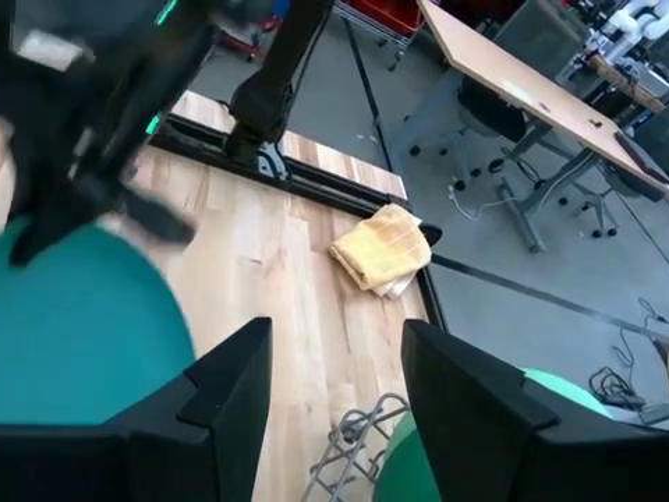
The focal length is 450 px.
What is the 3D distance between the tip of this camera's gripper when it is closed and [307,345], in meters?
0.520

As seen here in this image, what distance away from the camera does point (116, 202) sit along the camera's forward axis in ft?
0.905

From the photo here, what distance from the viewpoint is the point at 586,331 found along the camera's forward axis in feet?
9.414

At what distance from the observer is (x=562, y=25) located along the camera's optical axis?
2975mm

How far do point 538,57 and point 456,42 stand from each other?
109.1cm

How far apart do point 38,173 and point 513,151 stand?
3.653 metres

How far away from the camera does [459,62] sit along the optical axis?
2.077 m

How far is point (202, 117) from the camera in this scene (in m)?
0.786

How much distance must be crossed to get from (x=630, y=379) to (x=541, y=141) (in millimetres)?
1804

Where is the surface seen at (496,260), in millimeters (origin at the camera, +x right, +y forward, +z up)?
(987, 2846, -56)

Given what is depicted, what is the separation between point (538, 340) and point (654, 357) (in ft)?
3.935

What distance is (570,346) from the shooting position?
2.665 m

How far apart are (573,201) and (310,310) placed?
4179mm

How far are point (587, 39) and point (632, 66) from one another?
1.380ft

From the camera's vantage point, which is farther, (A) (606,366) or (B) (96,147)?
(A) (606,366)

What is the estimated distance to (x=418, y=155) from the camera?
10.468 feet

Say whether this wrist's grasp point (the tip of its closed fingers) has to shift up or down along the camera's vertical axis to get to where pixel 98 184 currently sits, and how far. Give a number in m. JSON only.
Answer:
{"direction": "up", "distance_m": 0.062}

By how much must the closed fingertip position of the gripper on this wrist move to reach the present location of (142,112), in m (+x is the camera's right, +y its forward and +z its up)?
(-0.124, 0.168, 0.108)

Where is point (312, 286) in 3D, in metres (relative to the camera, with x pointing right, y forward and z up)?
(-0.035, 0.691, -0.055)

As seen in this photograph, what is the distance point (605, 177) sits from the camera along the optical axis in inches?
160.37

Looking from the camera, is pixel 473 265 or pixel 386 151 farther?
pixel 386 151

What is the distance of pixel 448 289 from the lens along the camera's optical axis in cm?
237.4

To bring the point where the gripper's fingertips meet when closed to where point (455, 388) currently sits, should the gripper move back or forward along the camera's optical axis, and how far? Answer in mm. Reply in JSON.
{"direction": "back", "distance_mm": 30}

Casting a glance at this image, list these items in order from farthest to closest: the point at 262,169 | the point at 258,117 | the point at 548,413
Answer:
the point at 262,169
the point at 258,117
the point at 548,413

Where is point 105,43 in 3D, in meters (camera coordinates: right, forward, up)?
(-0.114, 0.212, 0.103)

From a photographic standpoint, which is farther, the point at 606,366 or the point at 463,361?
the point at 606,366

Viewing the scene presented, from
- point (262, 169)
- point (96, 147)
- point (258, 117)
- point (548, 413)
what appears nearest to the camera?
point (548, 413)
